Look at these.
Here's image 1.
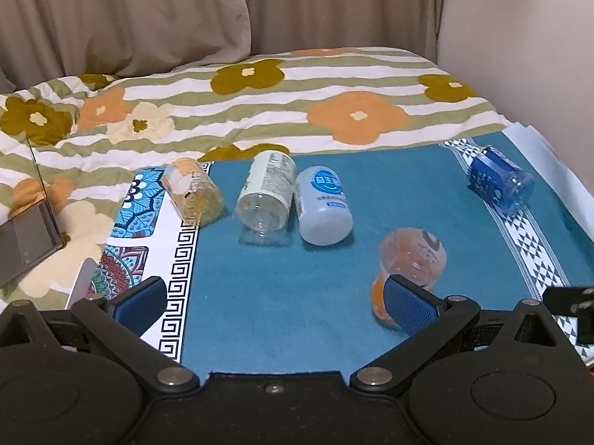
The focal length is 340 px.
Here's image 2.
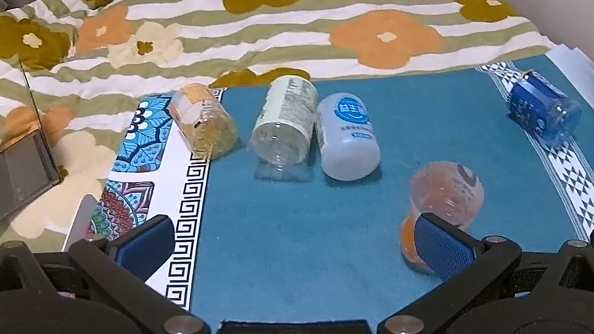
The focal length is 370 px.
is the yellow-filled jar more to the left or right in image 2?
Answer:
left
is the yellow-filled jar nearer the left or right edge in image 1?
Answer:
left
